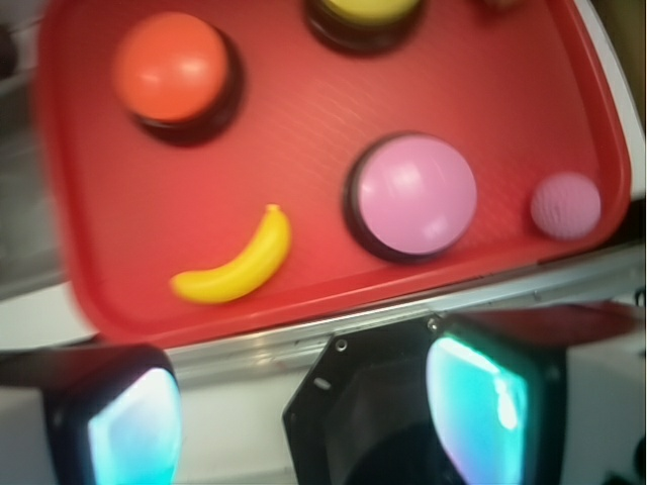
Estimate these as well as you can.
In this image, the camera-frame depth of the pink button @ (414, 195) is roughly 20 cm.
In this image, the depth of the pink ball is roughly 20 cm.
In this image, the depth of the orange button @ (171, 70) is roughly 20 cm.
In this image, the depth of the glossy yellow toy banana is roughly 22 cm.
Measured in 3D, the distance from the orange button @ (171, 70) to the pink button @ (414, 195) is 17 cm.
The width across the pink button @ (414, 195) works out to 7 cm.
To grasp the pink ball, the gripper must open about 4 cm.
